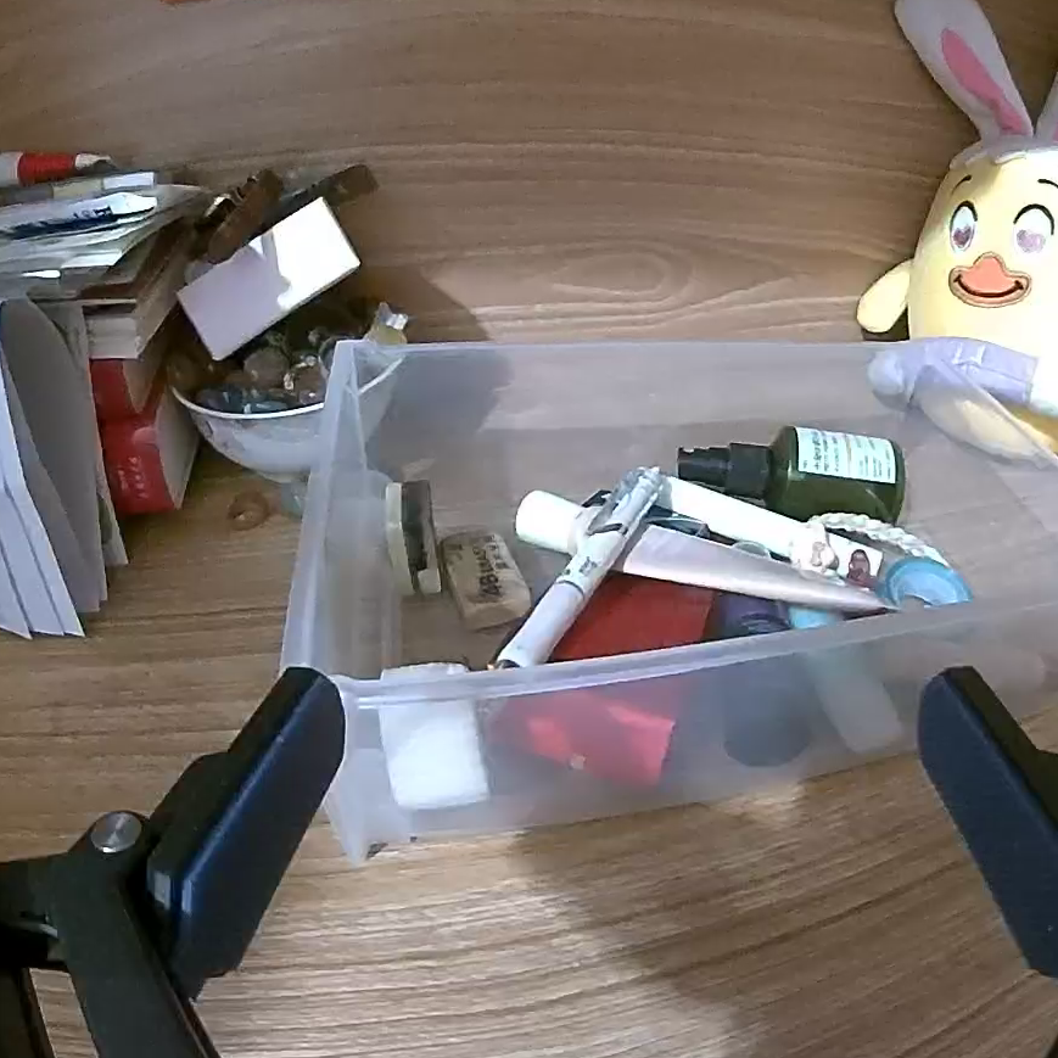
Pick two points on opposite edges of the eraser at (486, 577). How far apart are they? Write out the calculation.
True span ≈ 2.7 cm
Endpoints: (449, 595), (517, 564)
Apparent span = √((517 − 449)² + (595 − 564)²) = 75 px
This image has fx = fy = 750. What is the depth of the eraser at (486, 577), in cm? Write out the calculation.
Distance from the camera = focal length × true span / apparent span = 750 × 2.7 / 75 = 27.0 cm
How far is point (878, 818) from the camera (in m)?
0.20
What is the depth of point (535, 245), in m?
0.37
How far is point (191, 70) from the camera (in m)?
0.26
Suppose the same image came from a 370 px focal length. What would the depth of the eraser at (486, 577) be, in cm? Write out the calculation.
Distance from the camera = focal length × true span / apparent span = 370 × 2.7 / 75 = 13.3 cm
